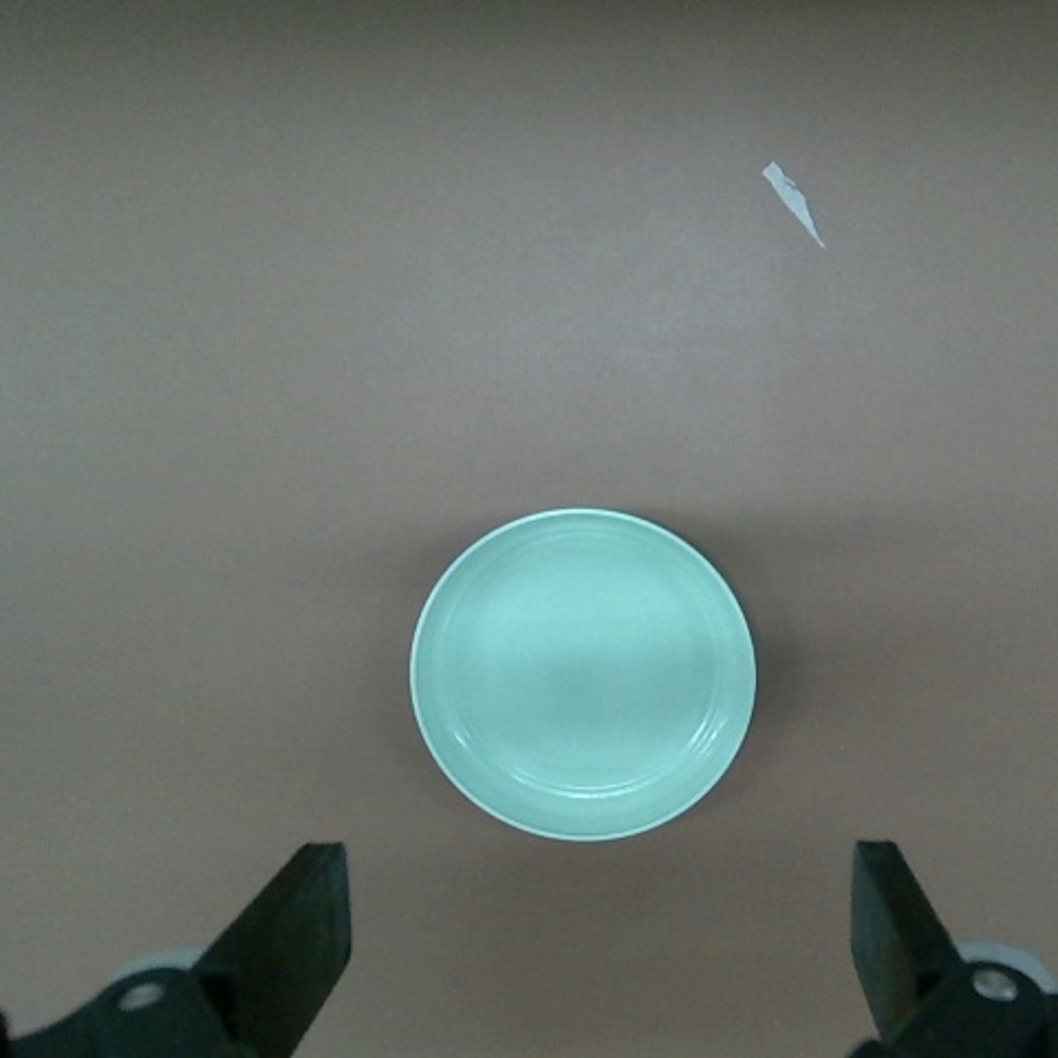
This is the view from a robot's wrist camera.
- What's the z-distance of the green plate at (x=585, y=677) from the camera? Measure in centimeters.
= 51.1
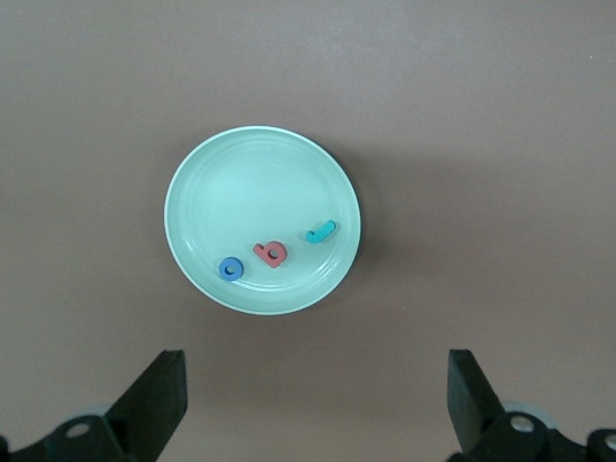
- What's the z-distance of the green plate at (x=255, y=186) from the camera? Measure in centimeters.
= 45.9
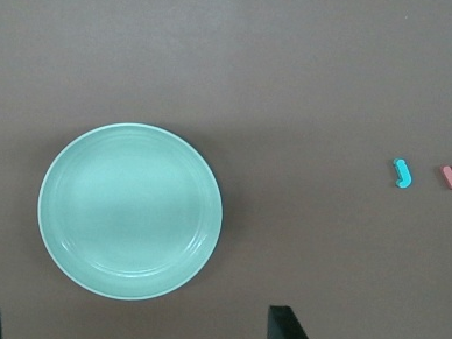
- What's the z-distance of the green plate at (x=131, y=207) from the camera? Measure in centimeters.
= 50.6
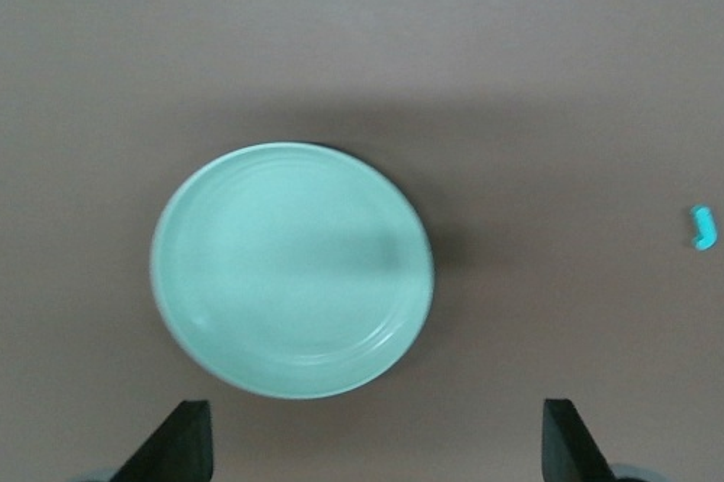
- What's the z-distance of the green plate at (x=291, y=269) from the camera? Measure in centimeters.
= 42.1
